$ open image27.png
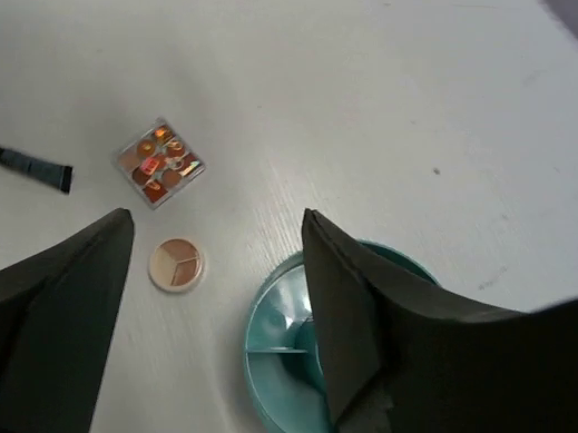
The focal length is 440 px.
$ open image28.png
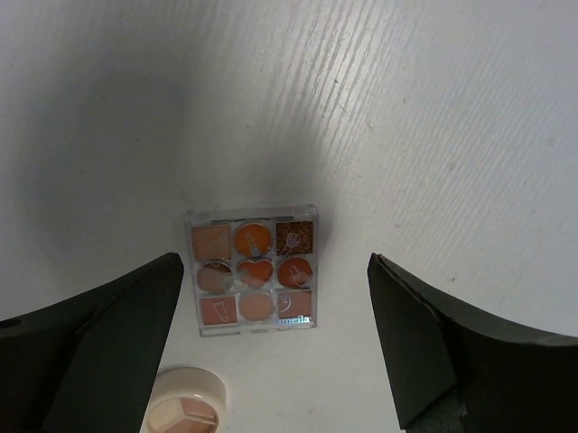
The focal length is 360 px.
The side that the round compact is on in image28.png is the left.
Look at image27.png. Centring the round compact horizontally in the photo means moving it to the right.
